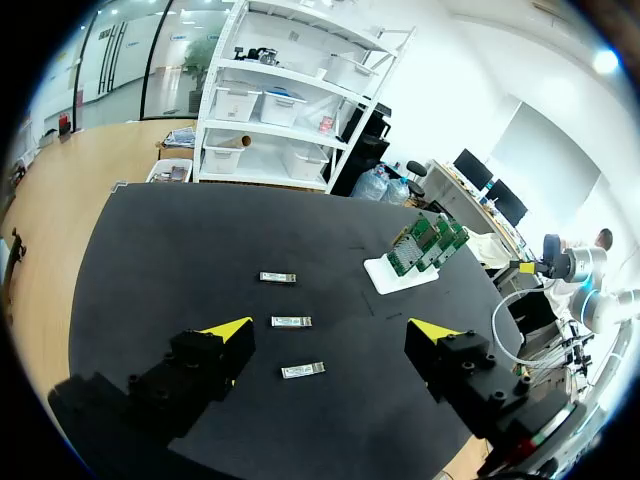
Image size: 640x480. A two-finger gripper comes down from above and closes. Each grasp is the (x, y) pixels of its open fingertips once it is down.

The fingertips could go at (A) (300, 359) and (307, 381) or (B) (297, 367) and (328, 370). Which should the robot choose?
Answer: A

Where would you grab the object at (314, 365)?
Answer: [[299, 358], [305, 384]]

